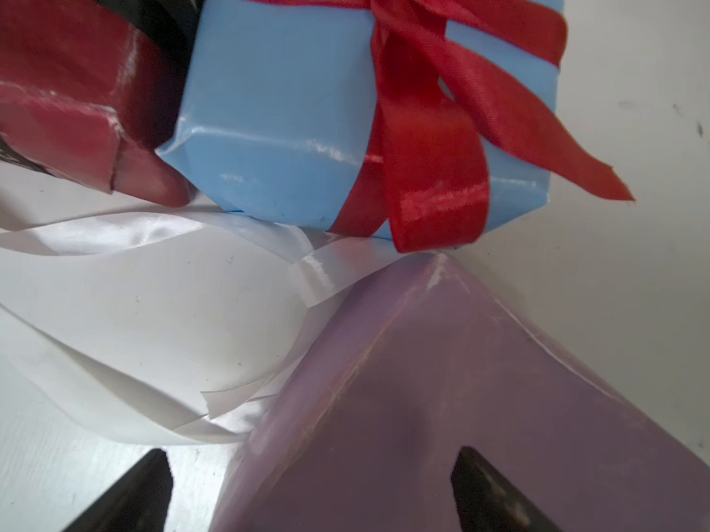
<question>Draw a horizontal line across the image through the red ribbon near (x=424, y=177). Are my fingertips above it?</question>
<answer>No.</answer>
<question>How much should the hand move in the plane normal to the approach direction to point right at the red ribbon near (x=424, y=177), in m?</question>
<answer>0.031m to the right, 0.072m up.</answer>
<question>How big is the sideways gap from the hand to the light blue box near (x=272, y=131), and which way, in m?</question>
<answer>0.013m to the left.</answer>
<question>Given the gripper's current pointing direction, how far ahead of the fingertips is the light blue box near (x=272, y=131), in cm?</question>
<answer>5.8cm.</answer>
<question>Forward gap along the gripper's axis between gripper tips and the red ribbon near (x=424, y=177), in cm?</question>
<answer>3.0cm.</answer>
